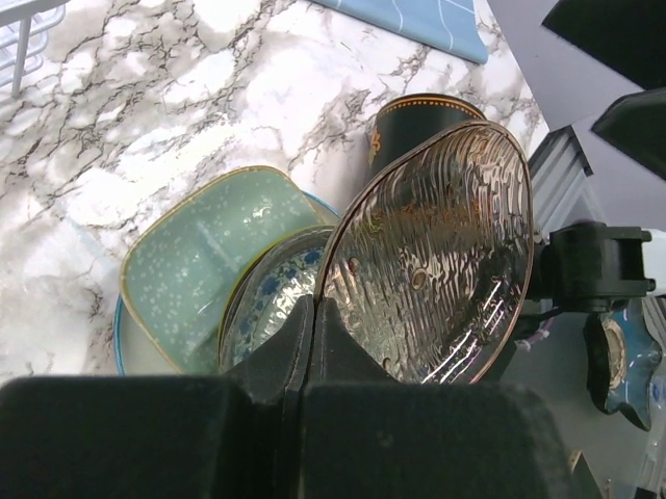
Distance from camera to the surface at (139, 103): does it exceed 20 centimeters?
Yes.
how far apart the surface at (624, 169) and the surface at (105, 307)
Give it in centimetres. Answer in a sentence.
Going straight from the surface at (624, 169) to the surface at (105, 307) covers 73.4 centimeters.
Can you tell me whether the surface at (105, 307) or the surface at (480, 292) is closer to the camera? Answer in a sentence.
Checking the surface at (105, 307) against the surface at (480, 292), the one with less depth is the surface at (480, 292).
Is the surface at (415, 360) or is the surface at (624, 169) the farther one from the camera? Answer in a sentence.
When the surface at (415, 360) and the surface at (624, 169) are compared by camera distance, the farther is the surface at (624, 169).
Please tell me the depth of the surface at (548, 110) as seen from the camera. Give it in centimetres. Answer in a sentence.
The surface at (548, 110) appears at a camera distance of 63.2 centimeters.
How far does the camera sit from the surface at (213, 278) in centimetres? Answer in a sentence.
The camera is separated from the surface at (213, 278) by 25.3 centimeters.
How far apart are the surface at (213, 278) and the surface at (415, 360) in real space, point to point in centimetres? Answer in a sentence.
The straight-line distance between the surface at (213, 278) and the surface at (415, 360) is 13.7 centimeters.
